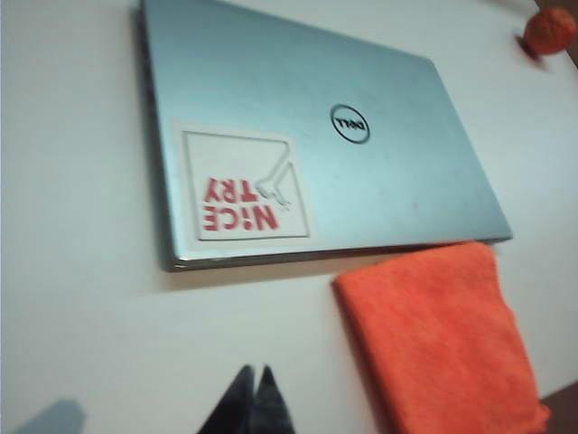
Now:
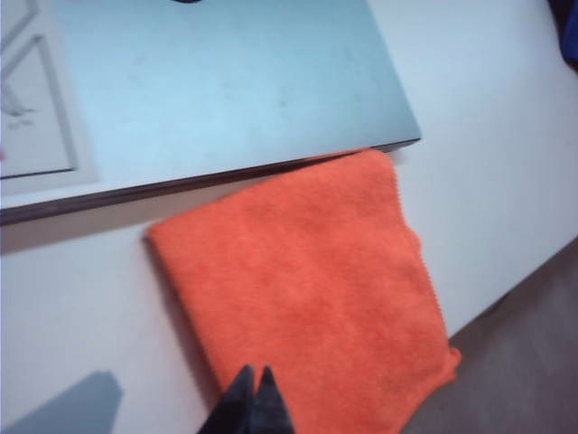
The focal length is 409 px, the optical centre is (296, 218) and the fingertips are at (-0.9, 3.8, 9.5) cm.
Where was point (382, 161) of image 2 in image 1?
[485, 251]
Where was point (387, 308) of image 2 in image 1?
[491, 360]
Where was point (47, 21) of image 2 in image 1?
[294, 155]
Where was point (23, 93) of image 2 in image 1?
[285, 193]
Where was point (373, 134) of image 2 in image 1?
[476, 230]
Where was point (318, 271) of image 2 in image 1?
[439, 323]
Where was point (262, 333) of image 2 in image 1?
[405, 356]
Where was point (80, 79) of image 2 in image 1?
[310, 186]
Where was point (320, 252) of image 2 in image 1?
[440, 310]
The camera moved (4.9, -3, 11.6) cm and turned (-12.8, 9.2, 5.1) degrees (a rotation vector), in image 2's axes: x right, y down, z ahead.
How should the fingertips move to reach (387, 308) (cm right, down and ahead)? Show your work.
Match in image 1: (491, 360)
Lens distortion: small
Without the rotation = (491, 360) rotated by (12.8, -9.2, -5.1) degrees = (415, 245)
Parallax in y = 245 - 308 = -63 px
Pixels from centre = 245 - 218 = 27 px
Depth = (focal length * move down - pixels from centre * move ahead) / parallax = (409 * (-3) - 27 * 11.6) / (-63) = (-1227 - 313.2) / (-63) = -1540.2 / (-63) = 24.4 cm
Right of the camera = (x - centre x) * depth / focal length = (387 - 296) * 24.4 / 409 = 5.4 cm
Down from the camera = (y - centre y) * depth / focal length = (308 - 218) * 24.4 / 409 = 5.4 cm
From the fingertips = (right, down, depth) - fingertips = (5.4, 5.4, 24.4) - (-0.9, 3.8, 9.5) = (6.3, 1.6, 14.9) cm
Between the fingers? no
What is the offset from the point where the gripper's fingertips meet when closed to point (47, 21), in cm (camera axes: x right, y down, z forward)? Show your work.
Match in image 1: (294, 155)
Lens distortion: small
Without the rotation = (294, 155) rotated by (12.8, -9.2, -5.1) degrees = (215, 58)
Parallax in x = 215 - 47 = 168 px
Pixels from centre = 215 - 296 = -81 px
Depth = (focal length * move right - pixels from centre * move ahead) / parallax = (409 * 4.9 - (-81) * 11.6) / 168 = (2004.1 - (-939.6)) / 168 = 2943.7 / 168 = 17.5 cm
Right of the camera = (x - centre x) * depth / focal length = (47 - 296) * 17.5 / 409 = -10.7 cm
Down from the camera = (y - centre y) * depth / focal length = (21 - 218) * 17.5 / 409 = -8.4 cm
From the fingertips = (right, down, depth) - fingertips = (-10.7, -8.4, 17.5) - (-0.9, 3.8, 9.5) = (-9.8, -12.2, 8.0) cm
Between the fingers? no
